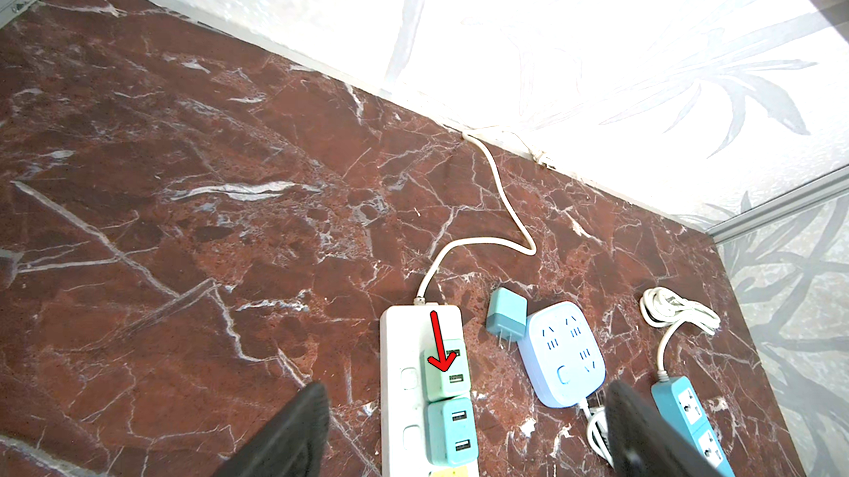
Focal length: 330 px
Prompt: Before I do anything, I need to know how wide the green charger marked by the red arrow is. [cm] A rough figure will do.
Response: 4

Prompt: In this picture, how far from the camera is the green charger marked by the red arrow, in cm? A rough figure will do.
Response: 26

